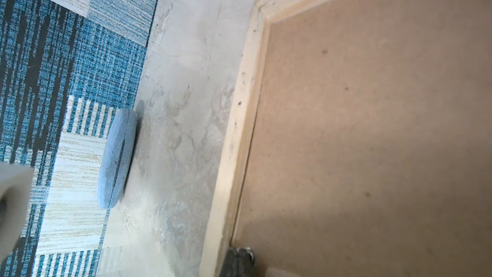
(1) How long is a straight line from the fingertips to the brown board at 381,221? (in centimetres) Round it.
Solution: Roughly 6 centimetres.
